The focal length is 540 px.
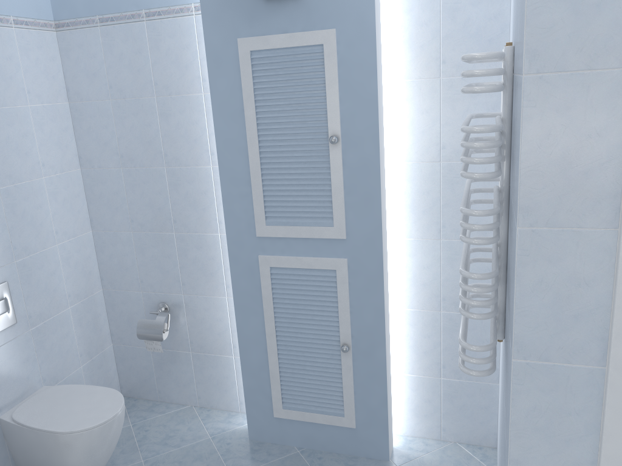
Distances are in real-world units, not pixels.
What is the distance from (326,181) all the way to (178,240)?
94 centimetres

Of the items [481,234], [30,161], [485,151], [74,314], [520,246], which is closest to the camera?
[520,246]

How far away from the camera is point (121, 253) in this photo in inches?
112

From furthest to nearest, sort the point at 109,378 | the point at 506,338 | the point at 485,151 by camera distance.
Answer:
1. the point at 109,378
2. the point at 485,151
3. the point at 506,338

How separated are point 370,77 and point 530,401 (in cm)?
125

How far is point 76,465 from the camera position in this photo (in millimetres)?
2257

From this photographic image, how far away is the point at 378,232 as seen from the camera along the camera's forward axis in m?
2.17

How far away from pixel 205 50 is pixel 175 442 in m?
1.89

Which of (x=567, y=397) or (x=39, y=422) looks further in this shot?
(x=39, y=422)

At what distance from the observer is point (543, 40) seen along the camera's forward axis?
43.4 inches

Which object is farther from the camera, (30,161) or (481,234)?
(30,161)

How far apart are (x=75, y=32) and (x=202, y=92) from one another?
714 millimetres

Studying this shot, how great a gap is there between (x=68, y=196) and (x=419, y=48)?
1824 millimetres

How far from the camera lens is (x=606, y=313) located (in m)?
1.21

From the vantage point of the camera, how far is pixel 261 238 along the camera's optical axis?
2340 millimetres

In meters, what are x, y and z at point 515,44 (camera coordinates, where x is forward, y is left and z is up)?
(1.51, -0.57, 0.53)

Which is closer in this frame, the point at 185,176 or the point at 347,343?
the point at 347,343

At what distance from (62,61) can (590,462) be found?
2700mm

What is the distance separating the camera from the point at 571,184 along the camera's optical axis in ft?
3.81

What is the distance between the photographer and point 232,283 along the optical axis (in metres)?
2.45

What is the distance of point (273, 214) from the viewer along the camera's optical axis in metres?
2.28

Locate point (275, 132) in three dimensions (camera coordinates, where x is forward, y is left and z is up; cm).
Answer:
(218, 14, 41)

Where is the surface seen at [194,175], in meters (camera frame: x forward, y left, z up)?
(2.58, 0.56, 0.28)
